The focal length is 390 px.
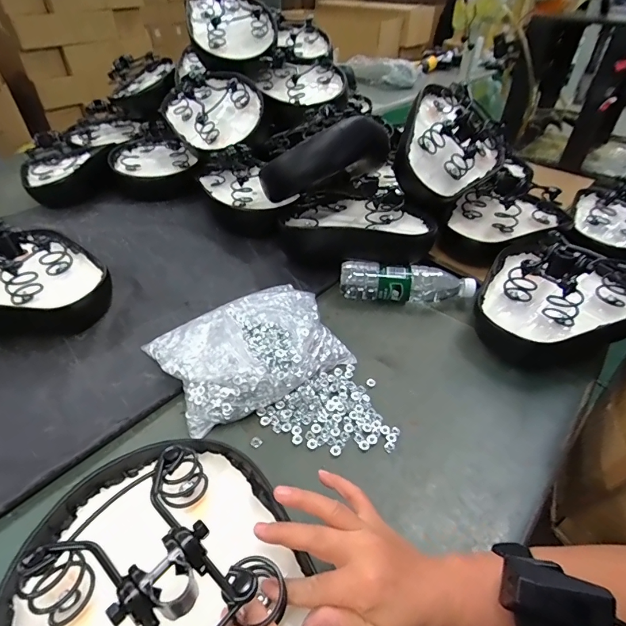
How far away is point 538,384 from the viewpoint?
0.557 m

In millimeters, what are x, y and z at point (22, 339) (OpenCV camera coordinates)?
(-433, 39, 589)

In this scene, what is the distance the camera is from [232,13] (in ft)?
3.338

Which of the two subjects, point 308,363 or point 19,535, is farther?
point 308,363

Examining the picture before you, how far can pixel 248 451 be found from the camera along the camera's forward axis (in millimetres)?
480

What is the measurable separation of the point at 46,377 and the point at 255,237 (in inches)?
16.67

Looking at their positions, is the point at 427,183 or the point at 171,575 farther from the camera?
the point at 427,183

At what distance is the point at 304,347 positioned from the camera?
538mm

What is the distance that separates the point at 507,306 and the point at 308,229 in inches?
13.60

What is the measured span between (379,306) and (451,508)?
336 millimetres

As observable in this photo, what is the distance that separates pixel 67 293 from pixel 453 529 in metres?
0.615

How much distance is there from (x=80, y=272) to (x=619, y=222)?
99.0 centimetres

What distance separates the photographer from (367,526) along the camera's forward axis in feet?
1.102

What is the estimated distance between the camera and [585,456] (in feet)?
1.827

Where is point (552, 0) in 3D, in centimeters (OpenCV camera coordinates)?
(66.3, -86.7, 109.4)

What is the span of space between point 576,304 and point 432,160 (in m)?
0.365

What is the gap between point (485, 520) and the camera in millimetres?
420

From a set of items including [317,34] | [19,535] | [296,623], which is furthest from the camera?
[317,34]

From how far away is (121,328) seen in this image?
61.0 centimetres

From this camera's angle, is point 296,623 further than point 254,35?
No

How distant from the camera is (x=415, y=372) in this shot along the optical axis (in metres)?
0.572

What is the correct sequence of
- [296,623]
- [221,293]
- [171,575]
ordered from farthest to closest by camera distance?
1. [221,293]
2. [296,623]
3. [171,575]

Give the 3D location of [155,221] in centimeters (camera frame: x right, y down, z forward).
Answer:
(-35.3, -20.5, 88.1)
